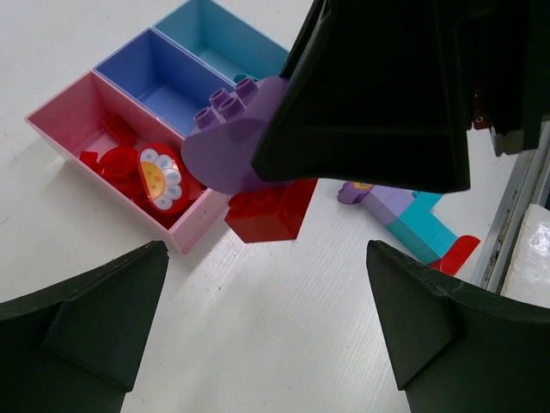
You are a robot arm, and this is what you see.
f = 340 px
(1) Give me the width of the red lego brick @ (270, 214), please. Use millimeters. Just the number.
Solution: 25
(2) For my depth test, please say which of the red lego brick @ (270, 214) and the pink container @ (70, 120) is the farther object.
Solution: pink container
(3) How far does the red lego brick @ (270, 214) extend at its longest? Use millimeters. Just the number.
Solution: 38
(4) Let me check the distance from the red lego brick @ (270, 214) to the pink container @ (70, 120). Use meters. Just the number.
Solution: 0.275
